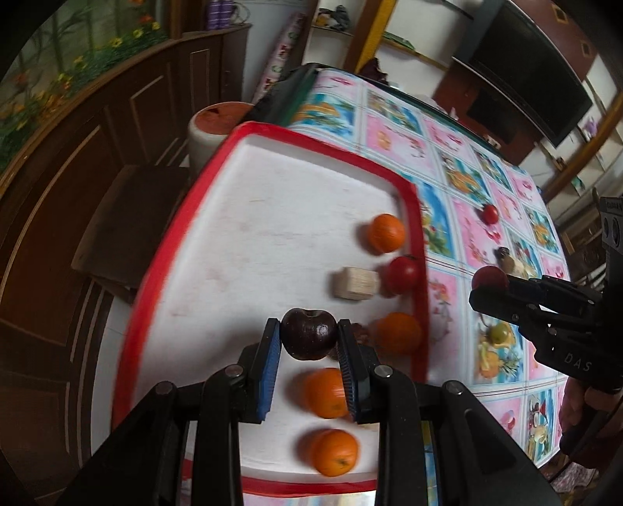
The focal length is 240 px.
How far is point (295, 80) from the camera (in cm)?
38.7
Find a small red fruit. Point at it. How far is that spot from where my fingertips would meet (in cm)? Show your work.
Where the fingertips would meet: at (308, 326), depth ≈ 13.1 cm
Small red fruit: at (401, 274), depth ≈ 18.9 cm
Ahead = object depth - fingertip depth = 18.9 - 13.1 = 5.8 cm
Right of the fingertips ≈ 7.7 cm
Down from the fingertips ≈ -2.5 cm
Straight-line distance = sqrt(ahead^2 + right^2 + down^2) = sqrt(5.8^2 + 7.7^2 + (-2.5)^2) = 10.0 cm
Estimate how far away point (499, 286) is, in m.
0.141
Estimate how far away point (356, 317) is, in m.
0.187
